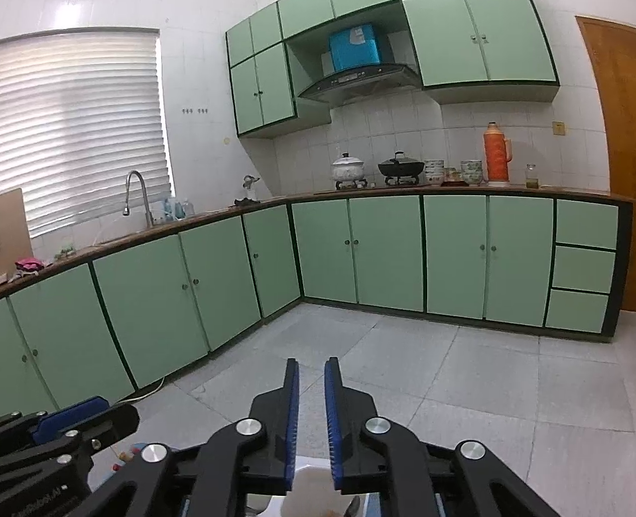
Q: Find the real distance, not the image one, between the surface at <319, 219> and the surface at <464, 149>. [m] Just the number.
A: 1.12
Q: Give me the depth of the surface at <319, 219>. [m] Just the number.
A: 2.05
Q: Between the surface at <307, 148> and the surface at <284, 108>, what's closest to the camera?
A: surface at <284, 108>
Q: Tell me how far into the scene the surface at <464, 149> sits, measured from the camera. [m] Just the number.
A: 1.86
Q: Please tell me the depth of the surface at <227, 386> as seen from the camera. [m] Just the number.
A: 1.38
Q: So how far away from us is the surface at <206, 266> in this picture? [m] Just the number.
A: 1.61
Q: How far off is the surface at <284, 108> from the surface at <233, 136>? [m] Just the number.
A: 0.57
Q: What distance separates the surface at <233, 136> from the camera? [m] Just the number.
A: 2.40
